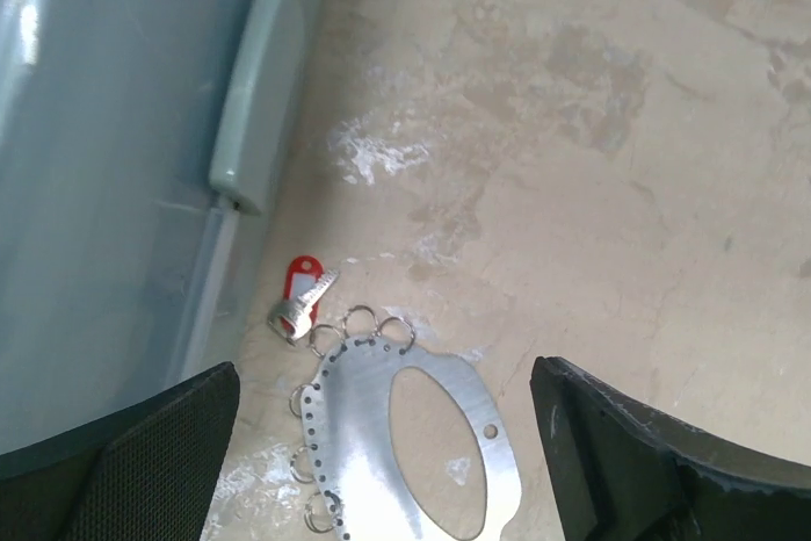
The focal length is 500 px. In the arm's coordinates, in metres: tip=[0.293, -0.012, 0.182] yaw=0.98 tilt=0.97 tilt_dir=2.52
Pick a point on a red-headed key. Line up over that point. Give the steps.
Red-headed key: at (303, 291)
Where the gripper would land: (391, 356)
Gap right in the image ≈ -0.056 m
Gap up in the image ≈ 0.039 m
Image right, in the arm's axes = (cos(yaw), sin(yaw)) = (cos(0.98), sin(0.98)) = (0.557, 0.830)
Image up, in the arm's axes = (-sin(yaw), cos(yaw)) = (-0.830, 0.557)
Move = gap right · image right + gap up · image up = -0.056 · (0.557, 0.830) + 0.039 · (-0.830, 0.557) = (-0.064, -0.025) m
Target = tip + move = (0.293, -0.012) + (-0.064, -0.025) = (0.229, -0.037) m
Length of the move = √((-0.064)² + (-0.025)²) = 0.069 m
Lined up to begin with (within 0.02 m)? 0.069 ≥ 0.02, so no
